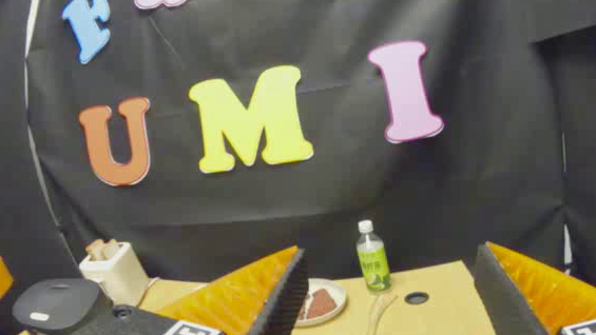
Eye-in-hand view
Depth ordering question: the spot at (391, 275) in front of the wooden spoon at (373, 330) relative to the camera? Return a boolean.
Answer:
false
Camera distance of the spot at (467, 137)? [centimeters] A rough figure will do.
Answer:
about 93 cm
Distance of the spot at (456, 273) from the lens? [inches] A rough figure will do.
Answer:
about 30 in
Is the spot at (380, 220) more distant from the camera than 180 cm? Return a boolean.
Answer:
false
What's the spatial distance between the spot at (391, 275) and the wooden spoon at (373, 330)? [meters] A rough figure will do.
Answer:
about 0.39 m
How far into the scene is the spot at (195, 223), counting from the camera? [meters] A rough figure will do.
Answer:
about 1.08 m
